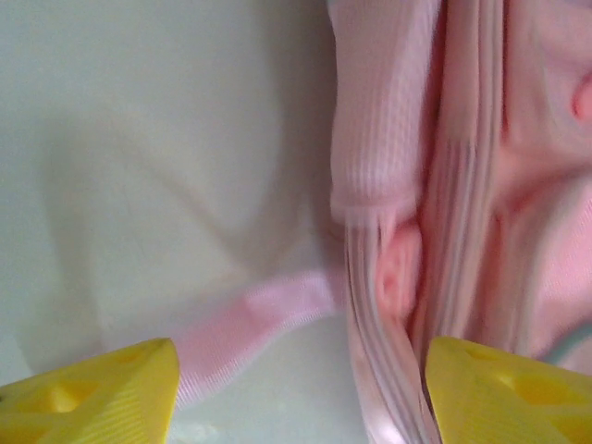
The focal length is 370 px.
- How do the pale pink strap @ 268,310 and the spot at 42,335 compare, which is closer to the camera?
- The spot at 42,335
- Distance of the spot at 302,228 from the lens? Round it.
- 18 centimeters
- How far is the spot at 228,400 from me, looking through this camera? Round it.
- 17 centimeters
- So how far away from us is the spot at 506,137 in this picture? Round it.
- 14 centimeters
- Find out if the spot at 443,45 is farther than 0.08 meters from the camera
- Yes
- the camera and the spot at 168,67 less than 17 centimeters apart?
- Yes
